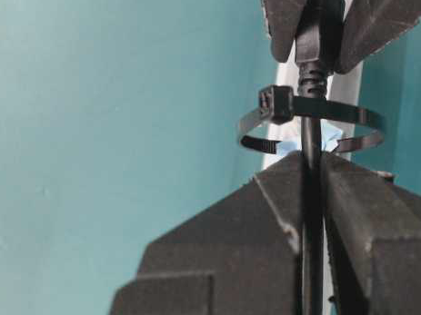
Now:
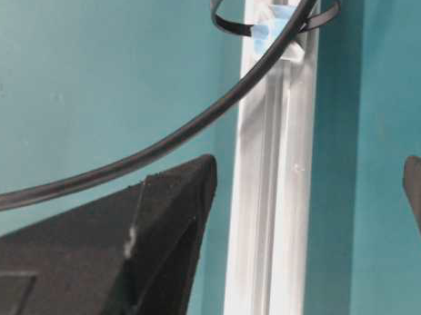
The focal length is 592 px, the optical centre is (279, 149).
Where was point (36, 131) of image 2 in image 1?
[15, 228]
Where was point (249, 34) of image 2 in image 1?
[274, 151]
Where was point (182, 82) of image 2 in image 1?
[188, 187]
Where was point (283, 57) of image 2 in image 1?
hidden
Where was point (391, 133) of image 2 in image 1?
hidden
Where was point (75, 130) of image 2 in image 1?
[60, 232]
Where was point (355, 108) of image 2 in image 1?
hidden
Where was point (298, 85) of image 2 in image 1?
hidden
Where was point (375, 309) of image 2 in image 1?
out of view
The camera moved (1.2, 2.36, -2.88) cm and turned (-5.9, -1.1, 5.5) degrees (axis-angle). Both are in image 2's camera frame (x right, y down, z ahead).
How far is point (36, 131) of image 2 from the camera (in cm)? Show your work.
Match in image 1: (15, 228)
Lens distortion: small
Corrected for the turn = (15, 228) rotated by (5.9, 1.1, -5.5) degrees = (37, 190)
Shift in y = 190 - 131 = 59 px
Pixels from centre = 190 - 149 = 41 px
Depth = (focal length * move down - pixels from centre * move ahead) / shift = (592 * 2.36 - 41 * (-2.88)) / 59 = (1397.12 - (-118.08)) / 59 = 1515.2 / 59 = 25.7 cm
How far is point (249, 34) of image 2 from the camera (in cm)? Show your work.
Match in image 1: (274, 151)
Lens distortion: small
Corrected for the turn = (274, 151) rotated by (5.9, 1.1, -5.5) degrees = (283, 90)
Shift in y = 90 - 34 = 56 px
Pixels from centre = 90 - 149 = -59 px
Depth = (focal length * move down - pixels from centre * move ahead) / shift = (592 * 2.36 - (-59) * (-2.88)) / 56 = (1397.12 - 169.92) / 56 = 1227.2 / 56 = 21.9 cm
